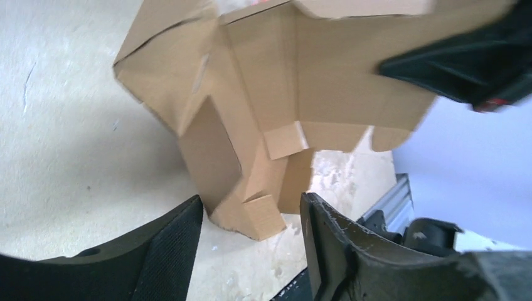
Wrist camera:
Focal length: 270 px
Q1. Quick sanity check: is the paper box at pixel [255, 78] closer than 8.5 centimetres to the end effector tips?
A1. No

